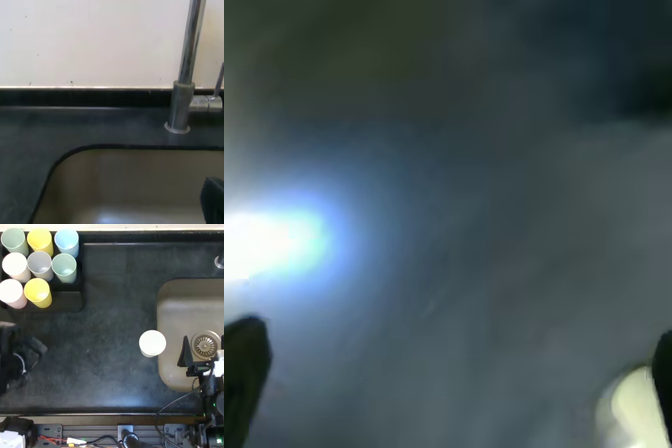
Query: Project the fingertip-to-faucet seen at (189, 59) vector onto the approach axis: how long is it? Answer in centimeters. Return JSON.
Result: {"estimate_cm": 29.3}
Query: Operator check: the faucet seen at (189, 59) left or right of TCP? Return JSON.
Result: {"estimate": "right"}
